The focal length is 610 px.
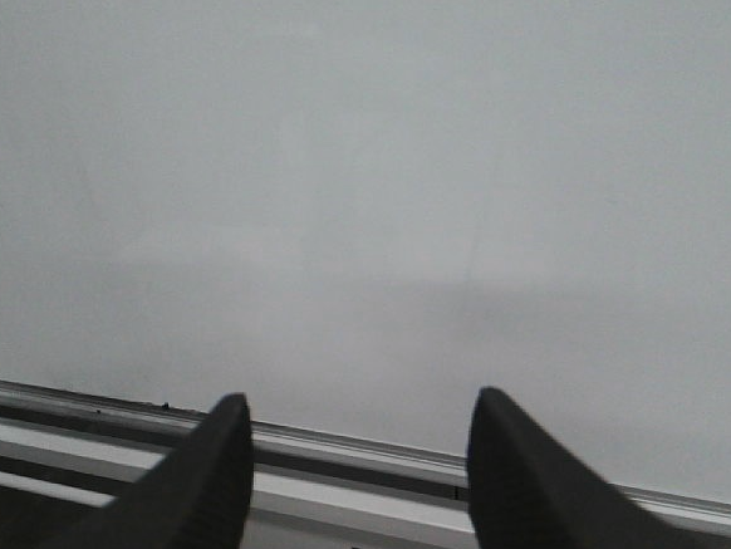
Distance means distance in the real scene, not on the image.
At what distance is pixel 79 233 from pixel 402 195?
0.18 meters

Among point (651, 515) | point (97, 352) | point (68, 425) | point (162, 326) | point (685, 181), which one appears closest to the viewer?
point (651, 515)

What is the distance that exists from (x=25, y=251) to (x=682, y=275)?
0.33m

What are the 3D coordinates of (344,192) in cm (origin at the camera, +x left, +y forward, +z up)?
(0.9, 26.5, 3.5)

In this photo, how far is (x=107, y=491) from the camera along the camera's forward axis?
18.28 inches

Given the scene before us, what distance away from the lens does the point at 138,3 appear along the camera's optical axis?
249mm

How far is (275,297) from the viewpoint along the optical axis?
307 mm

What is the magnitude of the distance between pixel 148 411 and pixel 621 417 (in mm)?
271

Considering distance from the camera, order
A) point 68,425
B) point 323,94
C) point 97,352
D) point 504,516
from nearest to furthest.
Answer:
1. point 504,516
2. point 323,94
3. point 97,352
4. point 68,425

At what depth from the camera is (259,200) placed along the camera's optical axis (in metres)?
0.28

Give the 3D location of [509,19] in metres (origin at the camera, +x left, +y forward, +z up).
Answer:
(-0.049, 0.211, 0.087)

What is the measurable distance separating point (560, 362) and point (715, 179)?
100 mm

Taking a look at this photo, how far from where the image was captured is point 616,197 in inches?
9.10

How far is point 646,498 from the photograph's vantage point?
0.30 m

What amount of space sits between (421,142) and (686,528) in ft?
0.74

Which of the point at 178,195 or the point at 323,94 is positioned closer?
the point at 323,94

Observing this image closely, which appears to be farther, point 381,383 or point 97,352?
point 97,352

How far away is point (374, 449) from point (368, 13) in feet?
0.74

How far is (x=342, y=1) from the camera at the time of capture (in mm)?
225

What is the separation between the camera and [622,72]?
8.22 inches

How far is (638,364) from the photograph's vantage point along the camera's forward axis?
0.27m

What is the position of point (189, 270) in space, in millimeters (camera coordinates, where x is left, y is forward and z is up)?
(90, 315, 2)

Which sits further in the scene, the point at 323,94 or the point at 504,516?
the point at 323,94
